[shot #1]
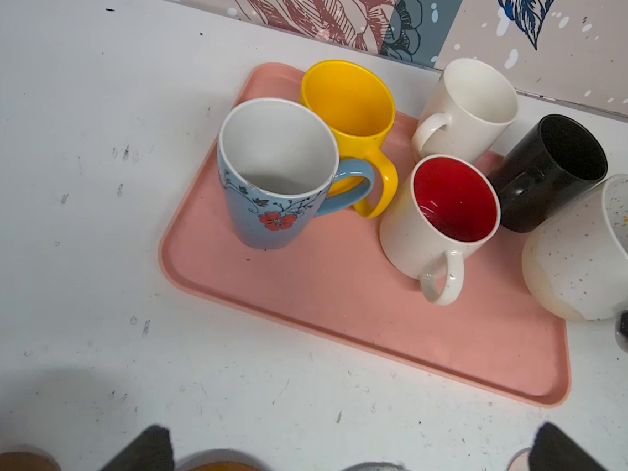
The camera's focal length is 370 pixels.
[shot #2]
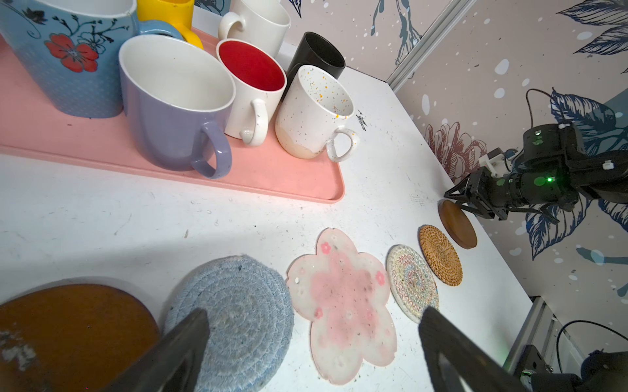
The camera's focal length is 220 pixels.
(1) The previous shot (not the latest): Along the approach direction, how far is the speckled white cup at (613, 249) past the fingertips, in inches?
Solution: 6.3 inches forward.
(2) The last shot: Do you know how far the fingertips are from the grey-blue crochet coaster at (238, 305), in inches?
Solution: Looks like 5.1 inches.
